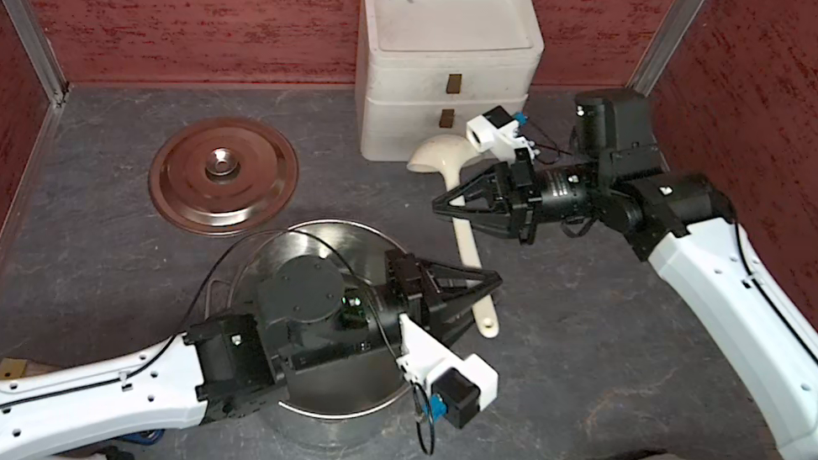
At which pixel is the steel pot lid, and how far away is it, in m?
(215, 177), 1.080 m
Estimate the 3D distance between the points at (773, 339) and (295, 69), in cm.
93.4
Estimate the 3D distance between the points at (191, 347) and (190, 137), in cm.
67.6
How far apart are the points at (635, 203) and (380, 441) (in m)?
0.491
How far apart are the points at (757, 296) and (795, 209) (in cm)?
52.0
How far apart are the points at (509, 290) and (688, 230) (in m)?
0.488
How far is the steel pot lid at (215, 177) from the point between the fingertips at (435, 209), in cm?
53.1
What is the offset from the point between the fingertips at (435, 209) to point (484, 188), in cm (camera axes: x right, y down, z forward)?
5.5, -2.2, 0.9
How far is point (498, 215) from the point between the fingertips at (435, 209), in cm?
6.9
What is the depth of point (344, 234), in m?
0.697
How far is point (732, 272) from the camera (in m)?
0.479
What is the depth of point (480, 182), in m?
0.636
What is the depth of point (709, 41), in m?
1.062
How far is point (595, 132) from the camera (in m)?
0.596
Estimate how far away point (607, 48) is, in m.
1.196
